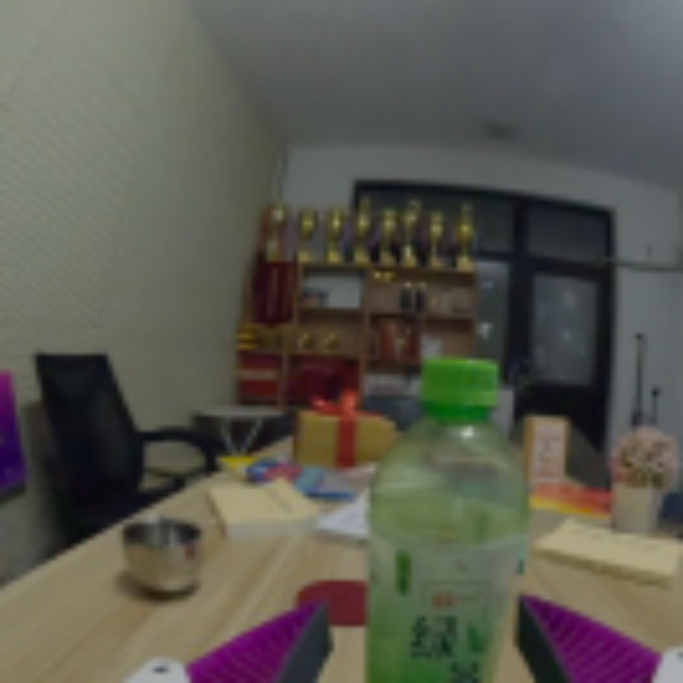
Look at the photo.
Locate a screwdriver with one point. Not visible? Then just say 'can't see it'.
can't see it

Find any table. Give the pixel, then the depth in m. Not visible? Then just say 'can't see it'.
[84, 618], 0.3 m

For this image, determine the depth of the green-capped plastic bottle. [m] Round it. Tell me briefly. Not visible? Then just say 'can't see it'.
Estimated at 0.1 m.

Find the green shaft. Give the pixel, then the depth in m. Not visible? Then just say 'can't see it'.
can't see it

